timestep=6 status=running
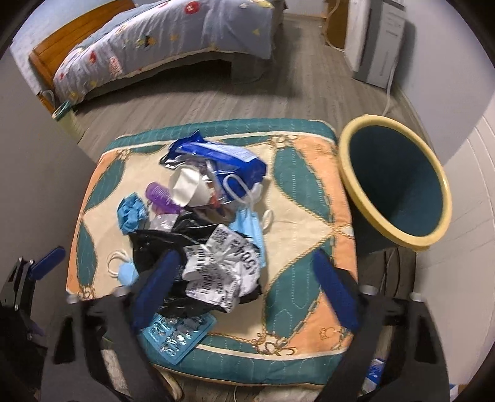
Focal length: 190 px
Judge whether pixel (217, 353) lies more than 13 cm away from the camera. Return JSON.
{"value": true}

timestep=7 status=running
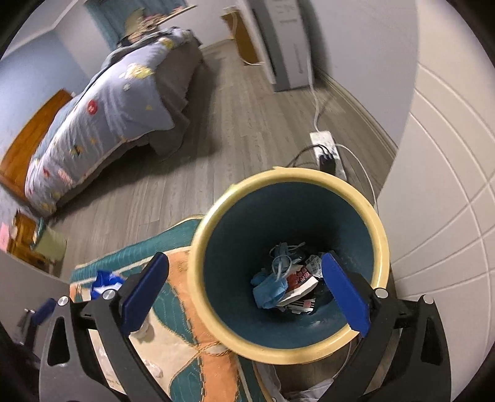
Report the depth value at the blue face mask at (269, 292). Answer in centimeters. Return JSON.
{"value_cm": 34.8}

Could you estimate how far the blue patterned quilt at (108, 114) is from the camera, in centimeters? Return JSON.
{"value_cm": 60.3}

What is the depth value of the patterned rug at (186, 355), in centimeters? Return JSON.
{"value_cm": 19.6}

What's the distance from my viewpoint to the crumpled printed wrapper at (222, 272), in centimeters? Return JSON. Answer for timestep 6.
{"value_cm": 15.6}

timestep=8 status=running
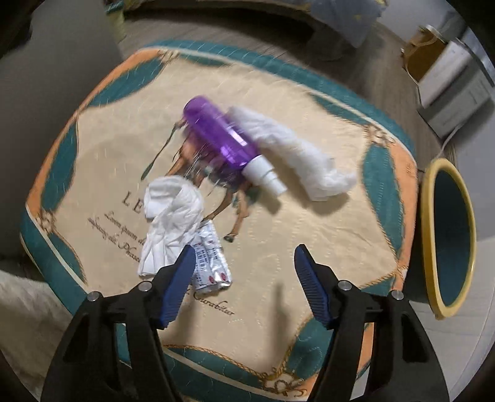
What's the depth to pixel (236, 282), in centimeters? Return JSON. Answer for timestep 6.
{"value_cm": 15.7}

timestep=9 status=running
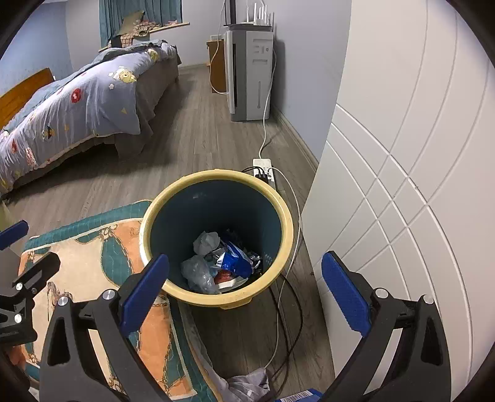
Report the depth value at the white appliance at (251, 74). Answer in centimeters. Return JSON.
{"value_cm": 86.2}

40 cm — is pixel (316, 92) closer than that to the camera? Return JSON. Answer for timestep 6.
{"value": false}

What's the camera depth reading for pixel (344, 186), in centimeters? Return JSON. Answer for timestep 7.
{"value_cm": 22.8}

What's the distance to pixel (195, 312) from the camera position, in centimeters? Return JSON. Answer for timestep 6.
{"value_cm": 16.8}

